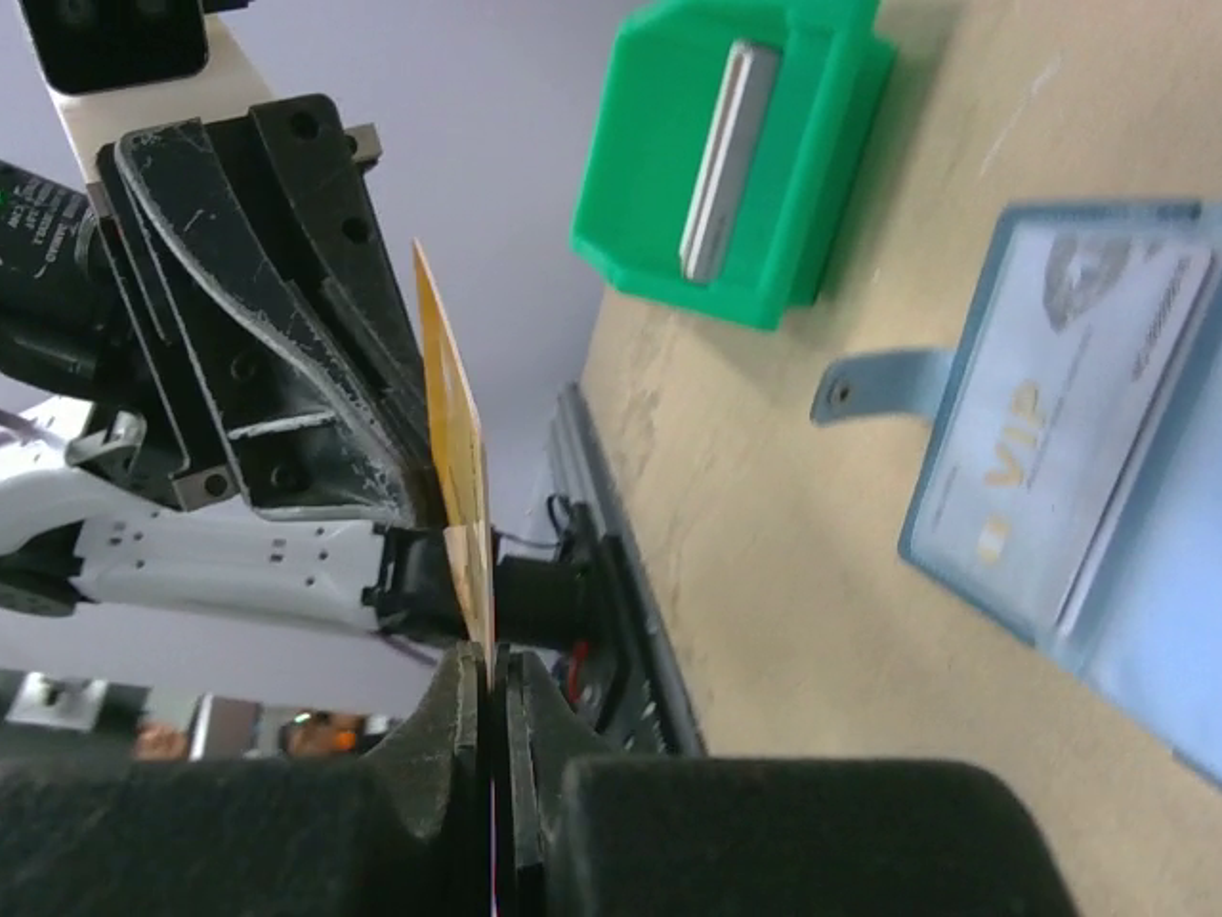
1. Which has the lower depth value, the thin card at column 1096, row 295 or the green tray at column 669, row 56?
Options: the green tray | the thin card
the thin card
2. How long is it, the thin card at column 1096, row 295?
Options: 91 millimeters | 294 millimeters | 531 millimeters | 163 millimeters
91 millimeters
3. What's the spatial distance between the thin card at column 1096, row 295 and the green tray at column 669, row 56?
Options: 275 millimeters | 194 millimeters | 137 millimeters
275 millimeters
